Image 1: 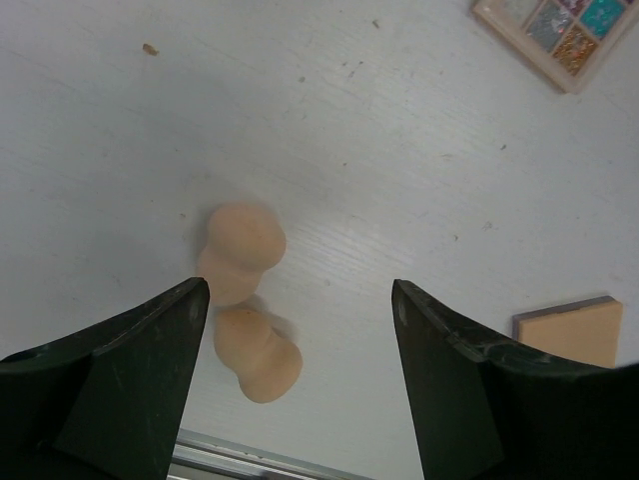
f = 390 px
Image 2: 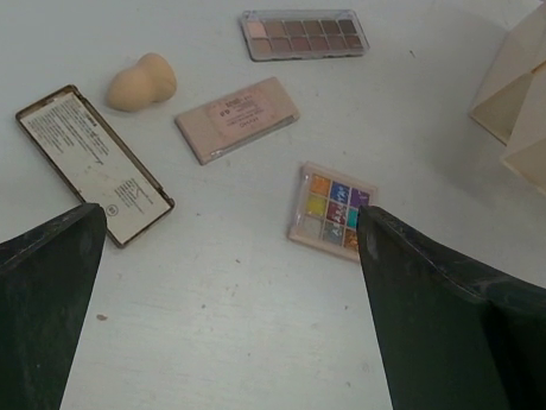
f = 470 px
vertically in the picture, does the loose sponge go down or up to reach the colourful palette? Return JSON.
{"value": "down"}
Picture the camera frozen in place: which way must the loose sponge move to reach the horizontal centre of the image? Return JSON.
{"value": "right"}
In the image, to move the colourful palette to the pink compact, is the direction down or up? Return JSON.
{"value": "up"}
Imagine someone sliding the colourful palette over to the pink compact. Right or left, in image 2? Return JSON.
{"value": "left"}
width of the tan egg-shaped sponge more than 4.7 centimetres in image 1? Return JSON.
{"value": false}
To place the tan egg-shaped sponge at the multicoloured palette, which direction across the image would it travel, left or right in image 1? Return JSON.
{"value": "right"}
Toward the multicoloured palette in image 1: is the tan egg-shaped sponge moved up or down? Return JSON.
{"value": "up"}
